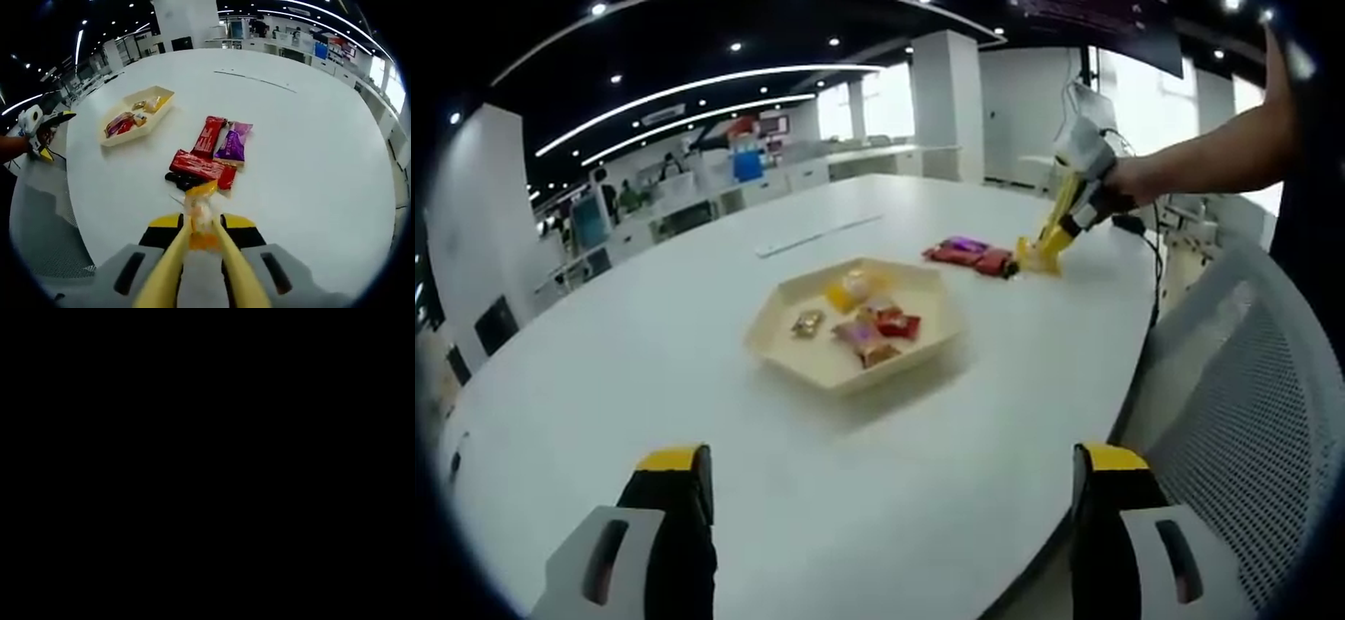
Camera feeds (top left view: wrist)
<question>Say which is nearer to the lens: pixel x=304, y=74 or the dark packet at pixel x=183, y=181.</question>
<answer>the dark packet at pixel x=183, y=181</answer>
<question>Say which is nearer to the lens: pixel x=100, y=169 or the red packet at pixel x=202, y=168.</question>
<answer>the red packet at pixel x=202, y=168</answer>
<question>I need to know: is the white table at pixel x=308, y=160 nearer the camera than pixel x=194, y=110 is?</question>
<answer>yep</answer>
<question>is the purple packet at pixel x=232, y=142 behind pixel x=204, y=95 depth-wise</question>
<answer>nope</answer>
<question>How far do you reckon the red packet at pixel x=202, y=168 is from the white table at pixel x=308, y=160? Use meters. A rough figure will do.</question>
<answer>0.16 meters</answer>
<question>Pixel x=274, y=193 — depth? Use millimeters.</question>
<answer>145 millimeters</answer>
